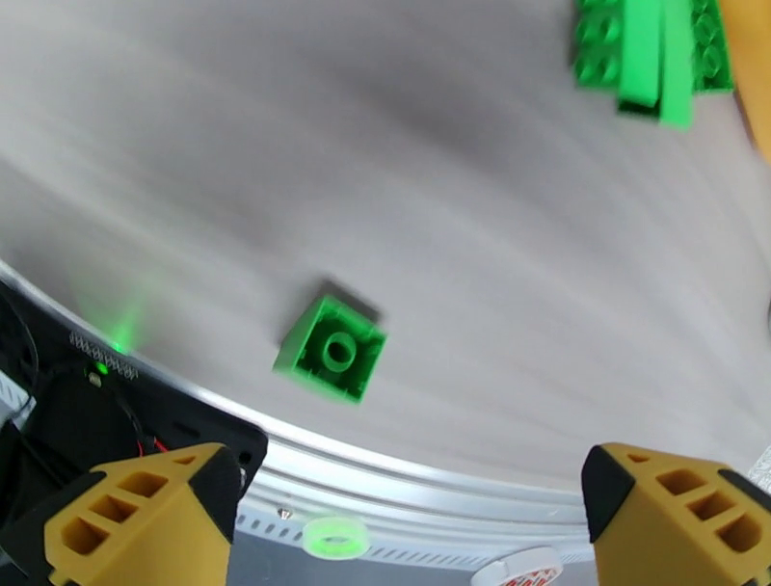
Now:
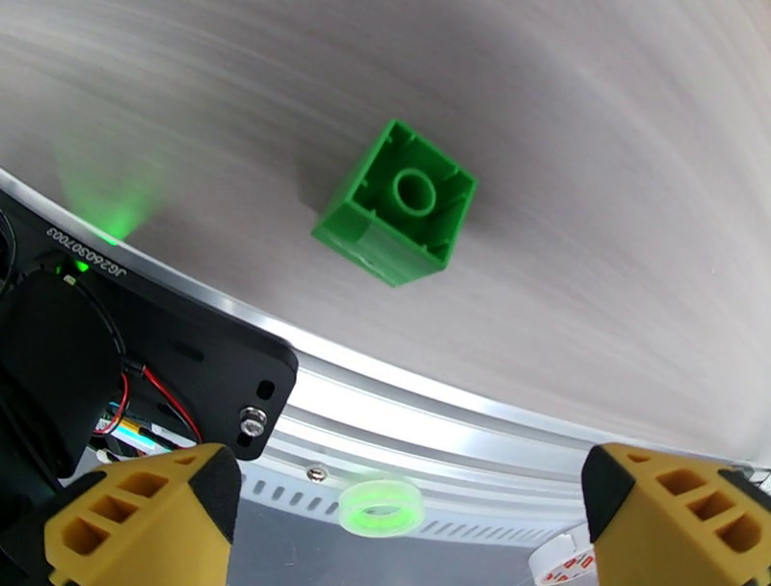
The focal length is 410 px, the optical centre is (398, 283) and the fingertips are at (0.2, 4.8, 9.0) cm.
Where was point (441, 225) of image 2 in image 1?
[359, 372]
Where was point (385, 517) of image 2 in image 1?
[339, 544]
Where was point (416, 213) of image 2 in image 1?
[340, 368]
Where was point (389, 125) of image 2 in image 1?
[321, 307]
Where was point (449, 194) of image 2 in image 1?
[367, 347]
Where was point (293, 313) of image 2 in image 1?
[263, 409]
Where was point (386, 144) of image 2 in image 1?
[318, 323]
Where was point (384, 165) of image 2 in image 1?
[318, 335]
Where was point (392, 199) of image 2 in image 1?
[323, 359]
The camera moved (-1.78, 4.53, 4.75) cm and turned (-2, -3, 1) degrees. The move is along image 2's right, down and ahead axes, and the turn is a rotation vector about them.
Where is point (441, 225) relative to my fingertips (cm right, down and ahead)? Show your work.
In image 1: (359, 372)
Lens distortion: small
With the camera's turn undone = (359, 372) rotated by (2, 3, -1) degrees = (382, 357)
Parallax in y = 357 - 225 = 132 px
Pixels from centre = 357 - 283 = 74 px
Depth = (focal length * move down - pixels from centre * move ahead) / parallax = (410 * 4.53 - 74 * 4.75) / 132 = (1857.3 - 351.5) / 132 = 1505.8 / 132 = 11.4 cm
Right of the camera = (x - centre x) * depth / focal length = (441 - 398) * 11.4 / 410 = 1.2 cm
Down from the camera = (y - centre y) * depth / focal length = (225 - 283) * 11.4 / 410 = -1.6 cm
From the fingertips = (right, down, depth) - fingertips = (1.2, -1.6, 11.4) - (0.2, 4.8, 9.0) = (1.0, -6.4, 2.4) cm
Would closing now pinch that exact spot? no
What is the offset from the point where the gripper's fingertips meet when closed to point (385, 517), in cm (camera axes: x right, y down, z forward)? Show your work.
In image 1: (339, 544)
Lens distortion: too large to triangulate
Estimated depth: about 19.5 cm
Right of the camera: about -0.7 cm
Down from the camera: about 12.8 cm
From the fingertips = (right, down, depth) - fingertips = (-0.7, 12.8, 19.5) - (0.2, 4.8, 9.0) = (-0.9, 8.0, 10.5) cm
Would closing now pinch that exact spot? no
